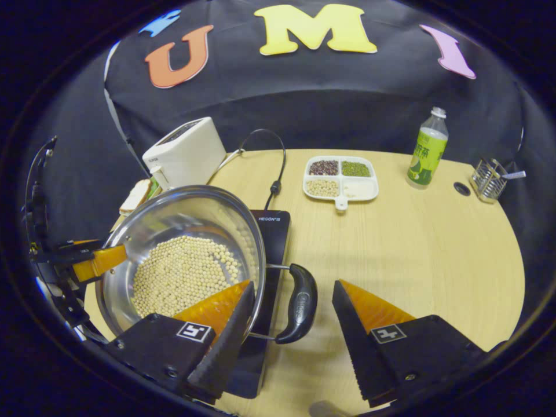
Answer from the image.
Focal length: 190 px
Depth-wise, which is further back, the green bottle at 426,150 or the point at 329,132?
The point at 329,132.
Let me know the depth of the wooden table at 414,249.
24.5 centimeters.
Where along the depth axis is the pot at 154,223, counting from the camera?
25.9 centimeters.
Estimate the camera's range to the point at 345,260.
26.8 centimeters.
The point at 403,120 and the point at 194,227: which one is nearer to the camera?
The point at 194,227.
